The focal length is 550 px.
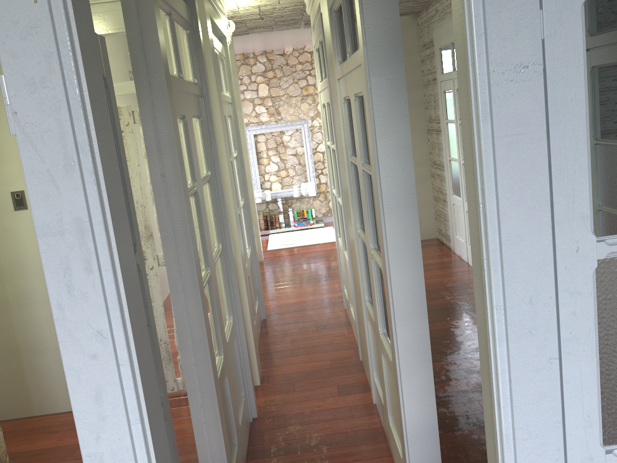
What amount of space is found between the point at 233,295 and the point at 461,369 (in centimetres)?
173

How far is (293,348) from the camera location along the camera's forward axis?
4.67 metres

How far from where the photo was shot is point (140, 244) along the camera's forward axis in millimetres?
1489

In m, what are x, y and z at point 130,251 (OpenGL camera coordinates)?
(-0.35, -0.04, -1.08)

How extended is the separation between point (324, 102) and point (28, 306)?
2.72 meters

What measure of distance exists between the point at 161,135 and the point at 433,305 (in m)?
3.71

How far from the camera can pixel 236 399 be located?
3.23 meters

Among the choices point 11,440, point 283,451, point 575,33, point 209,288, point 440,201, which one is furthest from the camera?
point 440,201

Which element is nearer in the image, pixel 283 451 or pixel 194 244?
pixel 194 244

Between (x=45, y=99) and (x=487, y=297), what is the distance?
868mm

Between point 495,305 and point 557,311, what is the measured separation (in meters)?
0.12

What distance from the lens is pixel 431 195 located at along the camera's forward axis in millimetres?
7494

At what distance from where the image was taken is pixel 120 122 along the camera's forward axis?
12.2ft

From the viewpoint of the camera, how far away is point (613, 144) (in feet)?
3.28

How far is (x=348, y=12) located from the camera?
8.64 ft

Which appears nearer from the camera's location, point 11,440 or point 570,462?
point 570,462

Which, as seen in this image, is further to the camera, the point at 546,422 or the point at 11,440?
the point at 11,440

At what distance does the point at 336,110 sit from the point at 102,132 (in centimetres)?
274

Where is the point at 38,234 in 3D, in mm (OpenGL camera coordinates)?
(-469, -6, -962)

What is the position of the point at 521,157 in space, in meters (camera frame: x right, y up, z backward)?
(0.38, 0.13, -0.97)

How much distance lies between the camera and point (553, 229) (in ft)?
3.33

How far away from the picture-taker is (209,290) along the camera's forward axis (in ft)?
9.22

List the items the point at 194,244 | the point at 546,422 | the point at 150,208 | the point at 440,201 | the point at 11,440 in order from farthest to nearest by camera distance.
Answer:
1. the point at 440,201
2. the point at 150,208
3. the point at 11,440
4. the point at 194,244
5. the point at 546,422
